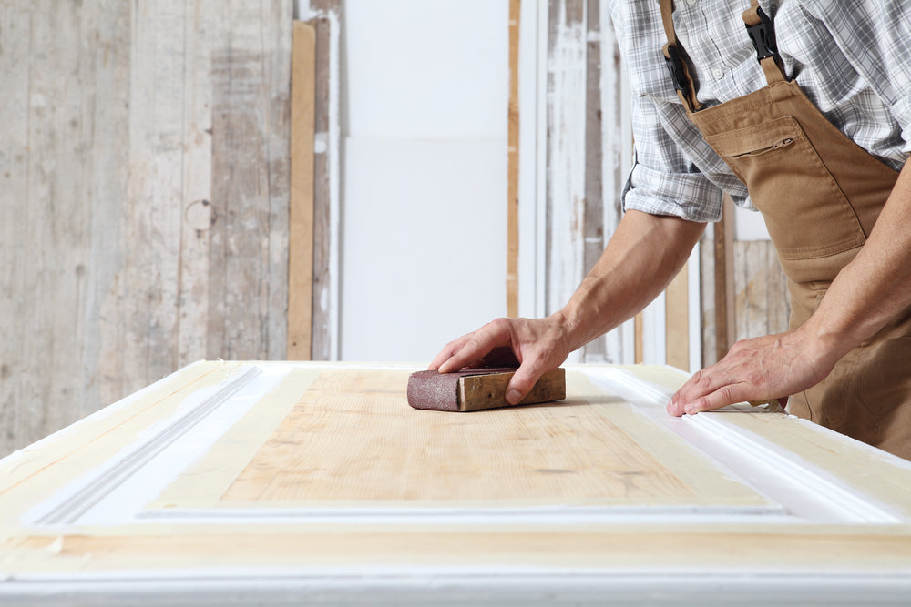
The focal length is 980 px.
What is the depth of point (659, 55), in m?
1.12
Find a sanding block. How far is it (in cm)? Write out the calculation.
Location: (477, 389)
Endpoints: (408, 391), (565, 386)
Apparent span = sqrt((565 - 408)^2 + (391 - 386)^2) = 157 px
Actual span ≈ 14.6 cm
Depth = focal length * actual span / apparent span = 980 * 14.6 / 157 = 91.1 cm
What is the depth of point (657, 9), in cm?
111.8
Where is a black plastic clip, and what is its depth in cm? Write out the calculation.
Location: (763, 37)
Endpoints: (757, 7), (768, 56)
Apparent span = sqrt((768 - 757)^2 + (56 - 7)^2) = 50 px
Actual span ≈ 5.1 cm
Depth = focal length * actual span / apparent span = 980 * 5.1 / 50 = 100.0 cm
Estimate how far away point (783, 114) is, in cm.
101.6
